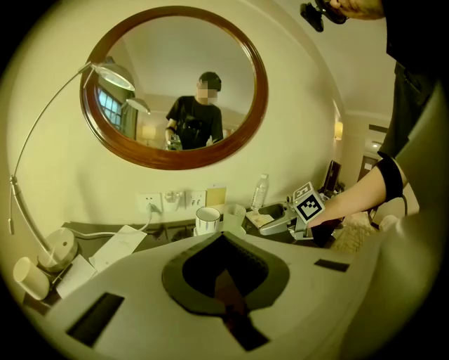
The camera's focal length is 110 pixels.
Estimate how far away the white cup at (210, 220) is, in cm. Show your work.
True span ≈ 6.9 cm
Opposite edges: (196, 220), (219, 220)
Span in the image = 219 − 196 = 23 px
Distance from the camera = focal length × true span ÷ span in the image = 110 × 6.9 ÷ 23 = 33.0 cm
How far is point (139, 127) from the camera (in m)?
0.285
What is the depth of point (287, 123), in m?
0.584
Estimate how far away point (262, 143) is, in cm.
53.5
